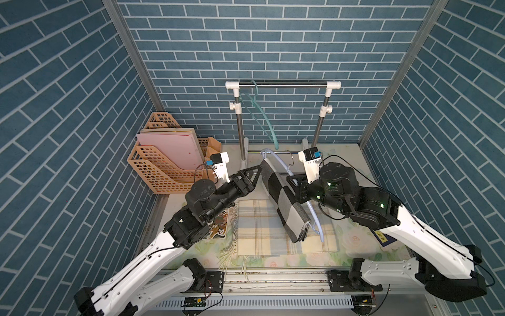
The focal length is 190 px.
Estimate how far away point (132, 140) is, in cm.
84.1
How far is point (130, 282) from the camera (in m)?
0.405
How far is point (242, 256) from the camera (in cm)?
81.2
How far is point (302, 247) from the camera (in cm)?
82.8
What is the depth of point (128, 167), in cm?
81.1
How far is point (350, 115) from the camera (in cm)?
110.9
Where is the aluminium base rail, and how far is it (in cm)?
(252, 288), 74.4 cm
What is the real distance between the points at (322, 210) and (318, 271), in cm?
40.2
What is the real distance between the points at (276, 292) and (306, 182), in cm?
50.5
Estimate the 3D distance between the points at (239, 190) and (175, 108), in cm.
76.7
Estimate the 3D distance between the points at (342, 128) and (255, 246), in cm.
84.0
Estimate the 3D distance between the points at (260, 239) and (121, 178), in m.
0.622
